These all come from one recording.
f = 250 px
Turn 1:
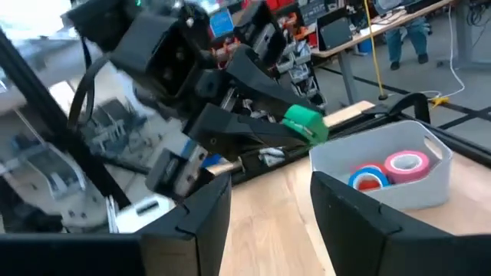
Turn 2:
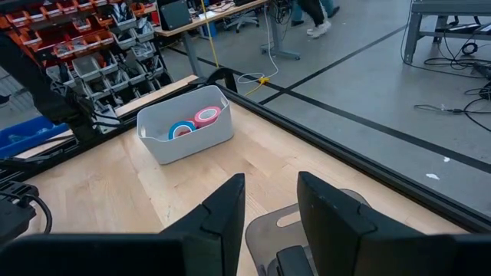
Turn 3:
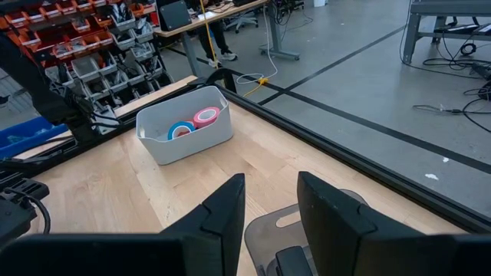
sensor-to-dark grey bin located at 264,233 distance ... 284 mm
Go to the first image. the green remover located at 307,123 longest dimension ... 32 mm
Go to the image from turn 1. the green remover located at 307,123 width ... 18 mm
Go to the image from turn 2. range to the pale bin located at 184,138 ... 503 mm
